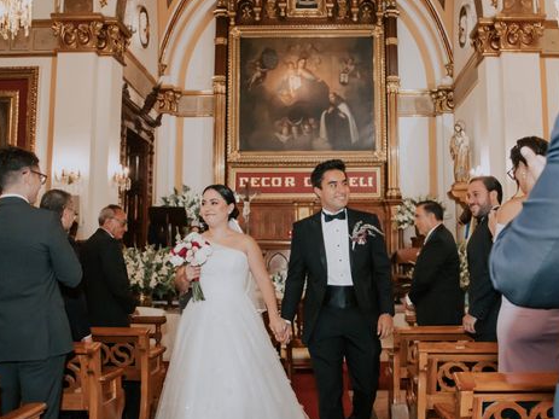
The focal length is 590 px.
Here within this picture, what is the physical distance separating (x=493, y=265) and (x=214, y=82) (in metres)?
14.7

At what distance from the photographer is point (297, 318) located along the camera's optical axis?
8.47 metres

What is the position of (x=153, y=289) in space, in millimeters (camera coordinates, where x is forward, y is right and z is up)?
(8161, -1745, -1109)

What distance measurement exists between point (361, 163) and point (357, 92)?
1890mm

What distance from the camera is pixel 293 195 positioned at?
14941mm

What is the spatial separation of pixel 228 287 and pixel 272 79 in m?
11.9

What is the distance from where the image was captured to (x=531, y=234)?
122 cm

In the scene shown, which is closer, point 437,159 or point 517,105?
point 517,105

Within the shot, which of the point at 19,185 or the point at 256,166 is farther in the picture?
the point at 256,166

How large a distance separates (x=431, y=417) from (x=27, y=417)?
3321 mm

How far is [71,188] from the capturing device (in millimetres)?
9779

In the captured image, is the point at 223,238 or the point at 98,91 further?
the point at 98,91

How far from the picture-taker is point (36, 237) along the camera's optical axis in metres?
3.09

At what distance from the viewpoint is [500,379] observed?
2.43m

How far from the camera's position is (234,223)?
4648mm

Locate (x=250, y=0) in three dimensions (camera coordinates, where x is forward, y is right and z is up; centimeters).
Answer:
(1576, -77, 554)

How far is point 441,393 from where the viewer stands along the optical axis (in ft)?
12.5

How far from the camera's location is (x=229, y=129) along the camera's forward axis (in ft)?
49.8

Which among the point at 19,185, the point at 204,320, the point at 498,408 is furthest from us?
the point at 204,320

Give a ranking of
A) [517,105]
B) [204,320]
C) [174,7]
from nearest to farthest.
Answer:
1. [204,320]
2. [517,105]
3. [174,7]

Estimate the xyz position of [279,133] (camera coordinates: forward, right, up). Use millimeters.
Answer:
(15199, 1, 1955)

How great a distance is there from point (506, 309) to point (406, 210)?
37.8ft

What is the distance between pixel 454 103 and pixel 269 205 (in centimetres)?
526
